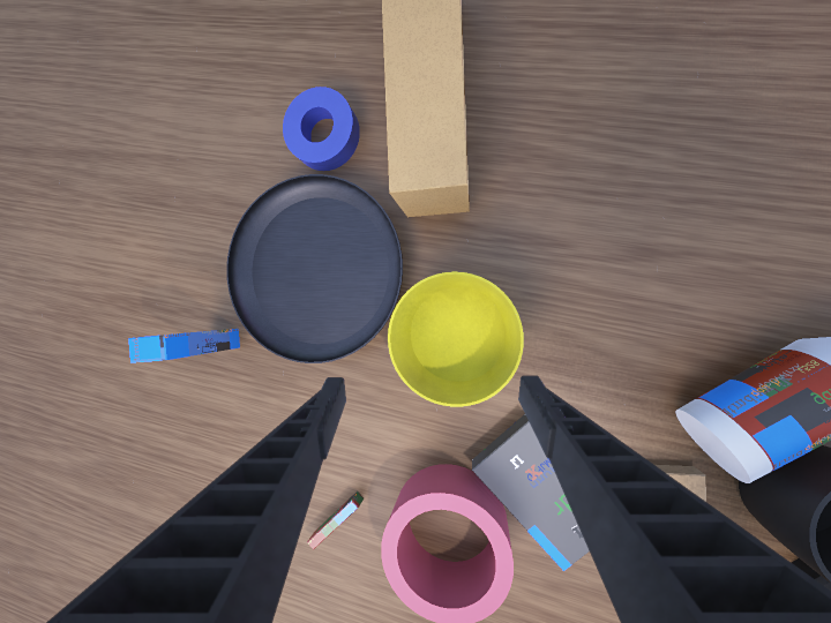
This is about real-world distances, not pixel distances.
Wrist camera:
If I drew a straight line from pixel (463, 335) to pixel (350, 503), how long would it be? 0.18 meters
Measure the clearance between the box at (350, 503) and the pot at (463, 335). 0.13 meters
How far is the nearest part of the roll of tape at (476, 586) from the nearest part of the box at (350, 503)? 0.03 meters
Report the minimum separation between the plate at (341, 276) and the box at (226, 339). 0.02 meters
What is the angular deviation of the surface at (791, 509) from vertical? 1 deg
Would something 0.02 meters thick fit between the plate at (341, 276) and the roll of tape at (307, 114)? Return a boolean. False
